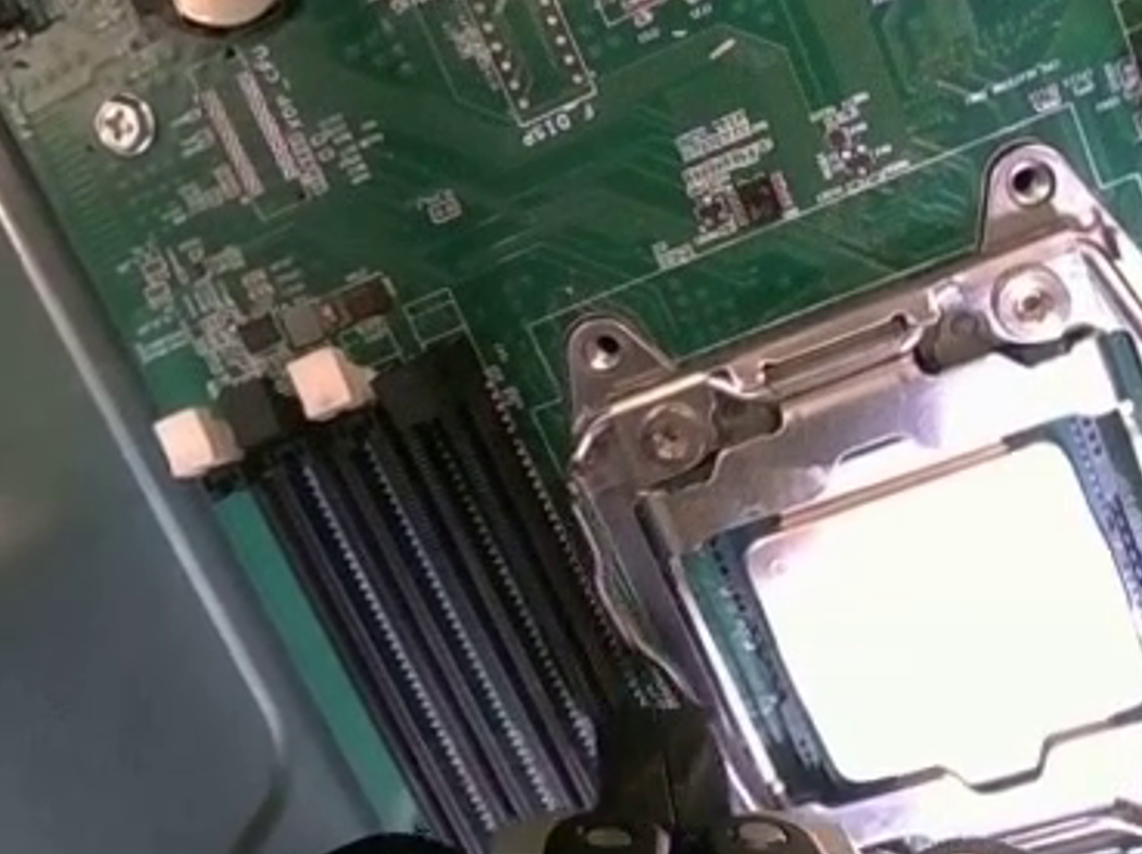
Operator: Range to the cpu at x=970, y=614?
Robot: I'd say 15.4cm.
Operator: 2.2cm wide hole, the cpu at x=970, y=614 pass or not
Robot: No.
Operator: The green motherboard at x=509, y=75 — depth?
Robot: Roughly 15.3cm from the viewpoint.
